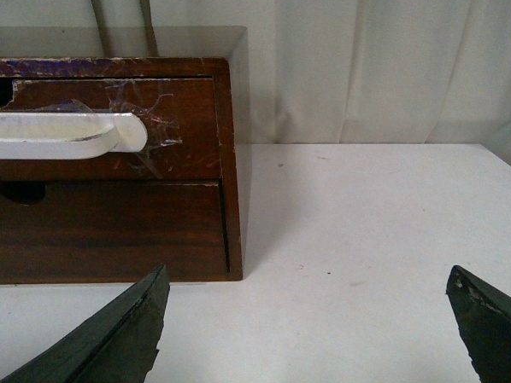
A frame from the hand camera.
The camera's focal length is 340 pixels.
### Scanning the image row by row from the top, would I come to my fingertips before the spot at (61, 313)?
Yes.

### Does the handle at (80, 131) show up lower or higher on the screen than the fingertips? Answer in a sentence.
The handle at (80, 131) is higher in the photo.

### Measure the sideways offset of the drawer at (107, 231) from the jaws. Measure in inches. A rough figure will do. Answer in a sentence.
Measured left/right from the fingertips, the drawer at (107, 231) sits 6in left.

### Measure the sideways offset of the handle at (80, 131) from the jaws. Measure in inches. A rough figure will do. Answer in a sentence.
Measured left/right from the fingertips, the handle at (80, 131) sits 6in left.

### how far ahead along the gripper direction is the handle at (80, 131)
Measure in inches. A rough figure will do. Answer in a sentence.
The approach depth from the fingertips to the handle at (80, 131) is about 6in.

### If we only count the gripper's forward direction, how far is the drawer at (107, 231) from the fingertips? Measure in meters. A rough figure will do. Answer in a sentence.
Looking down the gripper's axis, the fingertips are behind the drawer at (107, 231) by 0.17m.

